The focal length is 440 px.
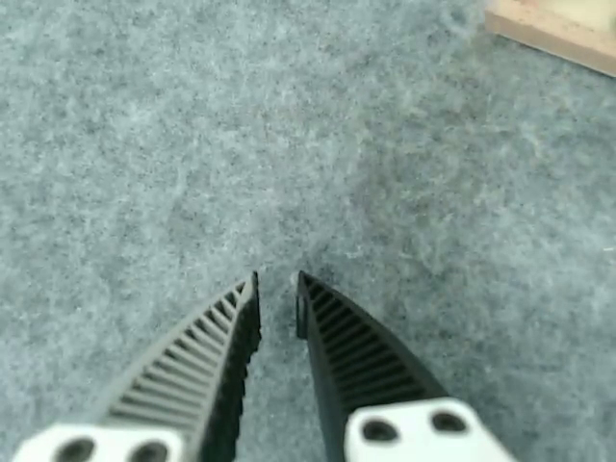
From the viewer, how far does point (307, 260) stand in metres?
0.145

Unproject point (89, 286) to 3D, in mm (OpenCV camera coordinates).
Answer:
(-69, 20, 144)

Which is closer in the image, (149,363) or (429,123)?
(149,363)

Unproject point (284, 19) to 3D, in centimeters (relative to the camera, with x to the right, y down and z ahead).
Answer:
(-0.5, -7.6, 16.3)

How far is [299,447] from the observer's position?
13.3cm

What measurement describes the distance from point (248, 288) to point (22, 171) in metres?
0.095

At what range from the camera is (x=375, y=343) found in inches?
3.77

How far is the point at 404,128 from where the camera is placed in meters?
0.154

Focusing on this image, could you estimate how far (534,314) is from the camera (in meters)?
0.141

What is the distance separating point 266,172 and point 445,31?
0.277 ft

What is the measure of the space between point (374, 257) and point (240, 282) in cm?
4.8

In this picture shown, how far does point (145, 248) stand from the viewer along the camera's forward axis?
0.146 m

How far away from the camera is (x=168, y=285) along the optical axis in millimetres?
144

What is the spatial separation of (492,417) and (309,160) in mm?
100

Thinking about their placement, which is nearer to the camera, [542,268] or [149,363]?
[149,363]

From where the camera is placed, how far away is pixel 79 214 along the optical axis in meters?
0.149

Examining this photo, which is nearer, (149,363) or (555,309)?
(149,363)

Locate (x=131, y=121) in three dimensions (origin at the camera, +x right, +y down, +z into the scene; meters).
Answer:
(-0.059, -0.037, 0.155)

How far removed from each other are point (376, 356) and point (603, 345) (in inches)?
3.70

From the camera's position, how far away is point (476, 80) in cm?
15.8

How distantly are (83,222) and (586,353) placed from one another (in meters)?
0.169
